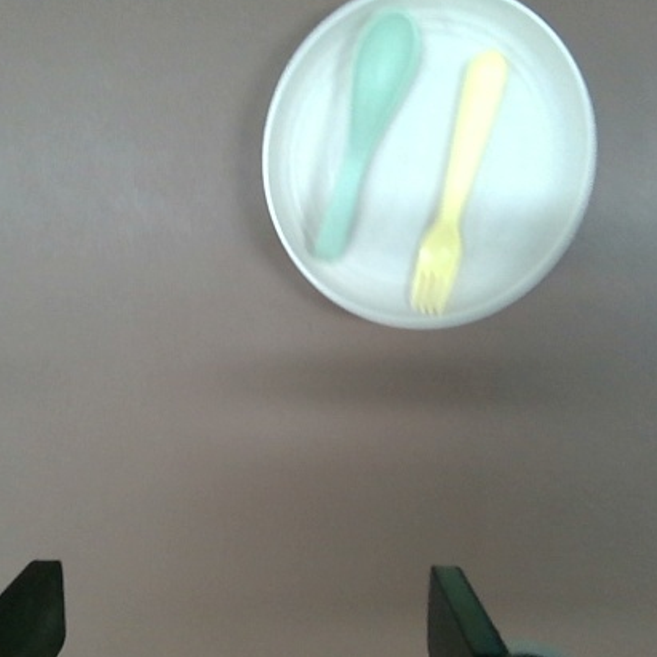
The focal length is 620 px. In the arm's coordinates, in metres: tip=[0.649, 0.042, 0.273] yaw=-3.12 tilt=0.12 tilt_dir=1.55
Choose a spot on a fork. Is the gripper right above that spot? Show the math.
Fork: pixel (438, 256)
Spot straight below the gripper: (273, 378)
Error right in the image ≈ 0.109 m
Error up in the image ≈ 0.082 m
Image right, in the arm's axes = (cos(yaw), sin(yaw)) = (cos(-3.12), sin(-3.12)) = (-1.000, -0.022)
Image up, in the arm's axes = (-sin(yaw), cos(yaw)) = (0.022, -1.000)
Move = error right · image right + error up · image up = 0.109 · (-1.000, -0.022) + 0.082 · (0.022, -1.000) = (-0.107, -0.084) m
Goal = tip + move = (0.649, 0.042) + (-0.107, -0.084) = (0.542, -0.042) m
Length of the move = √((-0.107)² + (-0.084)²) = 0.136 m
Lined up (within 0.02 m)? 0.136 ≥ 0.02, so no
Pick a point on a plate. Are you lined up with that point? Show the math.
Plate: pixel (534, 179)
Spot straight below the gripper: (273, 378)
Error right in the image ≈ 0.169 m
Error up in the image ≈ 0.128 m
Image right, in the arm's axes = (cos(yaw), sin(yaw)) = (cos(-3.12), sin(-3.12)) = (-1.000, -0.022)
Image up, in the arm's axes = (-sin(yaw), cos(yaw)) = (0.022, -1.000)
Move = error right · image right + error up · image up = 0.169 · (-1.000, -0.022) + 0.128 · (0.022, -1.000) = (-0.166, -0.132) m
Goal = tip + move = (0.649, 0.042) + (-0.166, -0.132) = (0.483, -0.090) m
Length of the move = √((-0.166)² + (-0.132)²) = 0.212 m
Lined up (within 0.02 m)? 0.212 ≥ 0.02, so no
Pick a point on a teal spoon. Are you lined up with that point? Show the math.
Teal spoon: pixel (386, 64)
Spot straight below the gripper: (273, 378)
Error right in the image ≈ 0.071 m
Error up in the image ≈ 0.196 m
Image right, in the arm's axes = (cos(yaw), sin(yaw)) = (cos(-3.12), sin(-3.12)) = (-1.000, -0.022)
Image up, in the arm's axes = (-sin(yaw), cos(yaw)) = (0.022, -1.000)
Move = error right · image right + error up · image up = 0.071 · (-1.000, -0.022) + 0.196 · (0.022, -1.000) = (-0.067, -0.198) m
Goal = tip + move = (0.649, 0.042) + (-0.067, -0.198) = (0.582, -0.156) m
Length of the move = √((-0.067)² + (-0.198)²) = 0.209 m
Lined up (within 0.02 m)? 0.209 ≥ 0.02, so no
